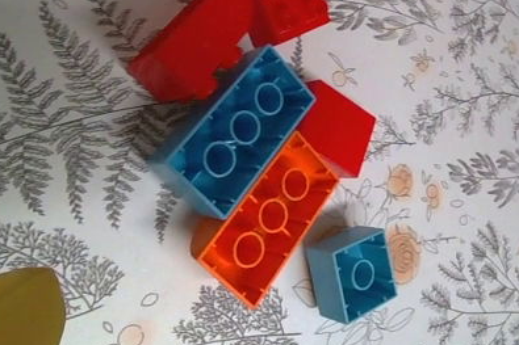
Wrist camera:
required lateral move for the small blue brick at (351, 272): right
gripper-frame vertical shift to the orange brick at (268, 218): down 5.9 centimetres
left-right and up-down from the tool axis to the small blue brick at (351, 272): right 1.8 centimetres and down 9.0 centimetres
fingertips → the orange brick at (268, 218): 11.1 centimetres
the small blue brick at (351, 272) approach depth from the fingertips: 9.6 centimetres
